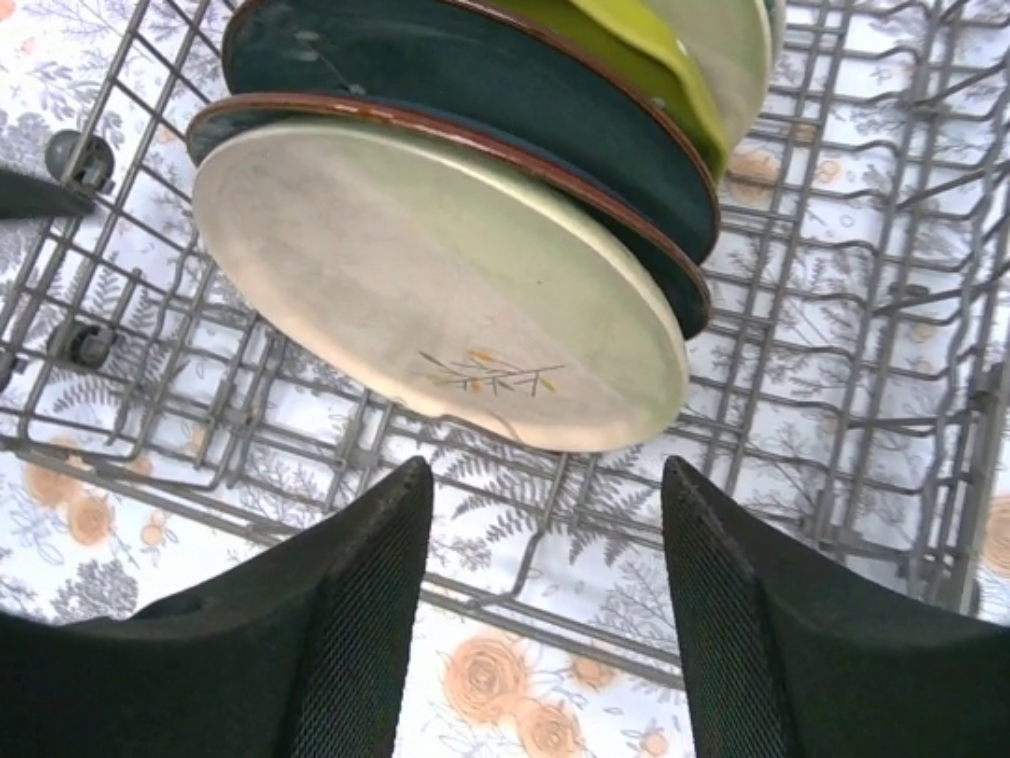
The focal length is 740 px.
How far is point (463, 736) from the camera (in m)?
0.365
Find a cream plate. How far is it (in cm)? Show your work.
Location: (411, 258)
Endpoints: (205, 161), (681, 399)
Apparent span = sqrt((681 - 205)^2 + (399 - 161)^2) = 532 px
Physical span ≈ 19.3 cm
Distance from the camera = focal length * physical span / apparent span = 740 * 19.3 / 532 = 26.8 cm
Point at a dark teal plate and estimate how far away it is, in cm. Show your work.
Location: (336, 34)
Endpoints: (243, 6), (708, 176)
Apparent span = sqrt((708 - 243)^2 + (176 - 6)^2) = 495 px
Physical span ≈ 16.8 cm
Distance from the camera = focal length * physical span / apparent span = 740 * 16.8 / 495 = 25.1 cm
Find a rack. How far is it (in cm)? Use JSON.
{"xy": [863, 361], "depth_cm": 36.4}
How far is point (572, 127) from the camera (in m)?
0.241
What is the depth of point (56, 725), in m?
0.042
